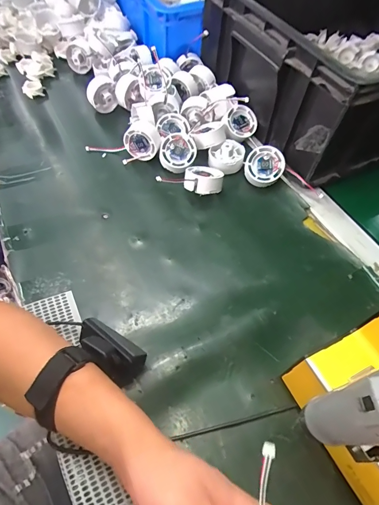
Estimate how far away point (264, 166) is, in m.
0.480
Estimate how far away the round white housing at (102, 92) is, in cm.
57.3
